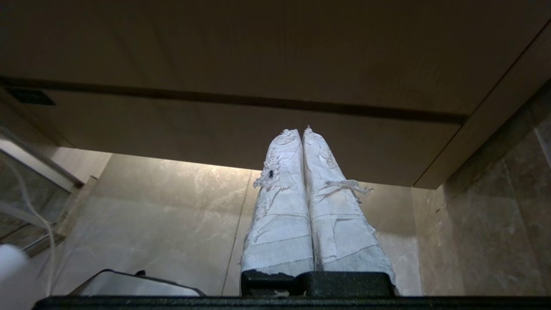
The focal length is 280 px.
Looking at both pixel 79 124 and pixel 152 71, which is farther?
pixel 79 124

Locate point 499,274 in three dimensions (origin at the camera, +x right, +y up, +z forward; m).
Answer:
(0.386, -0.204, 0.475)

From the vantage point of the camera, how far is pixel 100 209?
94.9 centimetres

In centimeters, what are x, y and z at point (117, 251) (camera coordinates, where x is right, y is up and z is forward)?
(-50.3, -29.7, 86.9)

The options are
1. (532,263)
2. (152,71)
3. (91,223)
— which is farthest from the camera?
(91,223)

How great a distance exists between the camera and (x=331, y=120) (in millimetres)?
560

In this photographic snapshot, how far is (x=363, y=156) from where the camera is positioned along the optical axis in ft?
2.120

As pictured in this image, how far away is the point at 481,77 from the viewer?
1.406 feet

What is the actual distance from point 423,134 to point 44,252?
1.145 m

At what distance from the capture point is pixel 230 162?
766 millimetres

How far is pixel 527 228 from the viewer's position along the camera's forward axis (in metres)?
0.428

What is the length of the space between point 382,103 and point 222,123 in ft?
1.109

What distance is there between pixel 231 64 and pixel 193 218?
59.1 centimetres

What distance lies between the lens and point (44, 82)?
608mm

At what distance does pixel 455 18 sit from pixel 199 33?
0.366 meters

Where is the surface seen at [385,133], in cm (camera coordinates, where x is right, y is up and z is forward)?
(22.4, 4.8, 56.6)

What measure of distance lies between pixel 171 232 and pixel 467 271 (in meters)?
0.800

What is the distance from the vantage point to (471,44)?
385 mm

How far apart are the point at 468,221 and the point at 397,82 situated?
0.360m

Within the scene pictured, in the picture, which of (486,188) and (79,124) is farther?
(79,124)

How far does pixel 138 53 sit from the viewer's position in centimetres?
49.4

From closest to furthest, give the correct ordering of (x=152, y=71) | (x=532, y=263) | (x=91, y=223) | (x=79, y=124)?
(x=532, y=263)
(x=152, y=71)
(x=79, y=124)
(x=91, y=223)

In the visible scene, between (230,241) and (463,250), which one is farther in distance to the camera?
(230,241)
